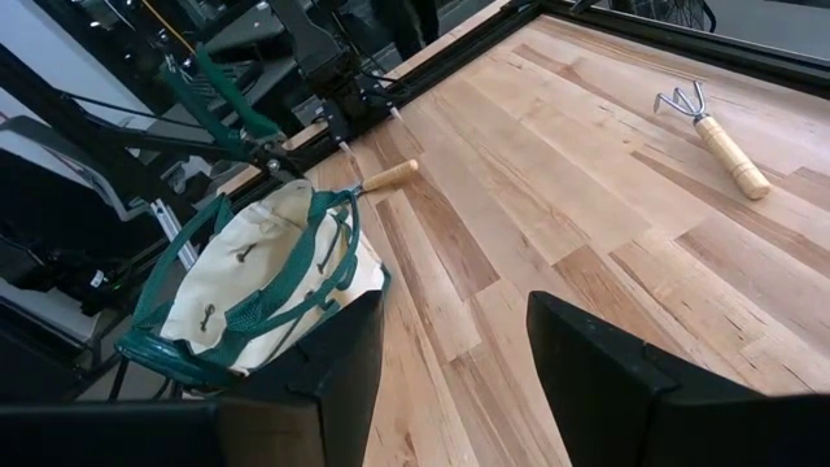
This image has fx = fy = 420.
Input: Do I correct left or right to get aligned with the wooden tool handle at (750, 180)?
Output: right
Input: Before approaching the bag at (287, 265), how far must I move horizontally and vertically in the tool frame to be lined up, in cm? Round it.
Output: left: 12 cm; down: 8 cm
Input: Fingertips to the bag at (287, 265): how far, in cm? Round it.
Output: 24 cm
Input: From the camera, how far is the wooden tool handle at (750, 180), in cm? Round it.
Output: 33 cm
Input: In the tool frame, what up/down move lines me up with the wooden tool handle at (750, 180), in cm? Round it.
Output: down: 2 cm
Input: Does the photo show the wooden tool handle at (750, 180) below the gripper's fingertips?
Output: no
